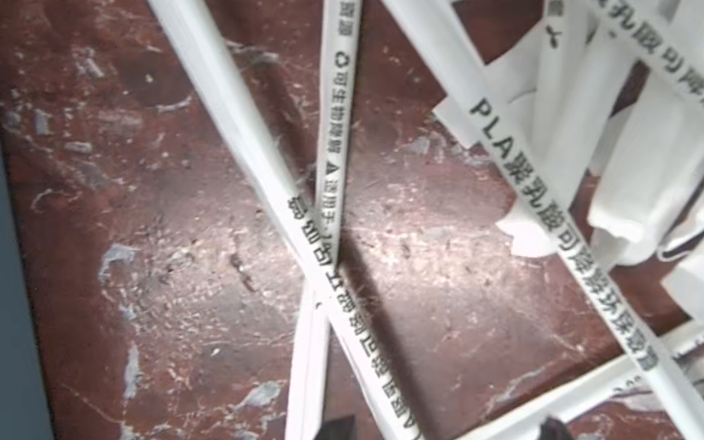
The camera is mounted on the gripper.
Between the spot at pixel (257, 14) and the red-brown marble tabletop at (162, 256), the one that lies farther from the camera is the red-brown marble tabletop at (162, 256).
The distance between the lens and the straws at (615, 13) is 10.7cm.
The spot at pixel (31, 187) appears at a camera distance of 17.7cm.
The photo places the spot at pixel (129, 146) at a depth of 16.5cm.
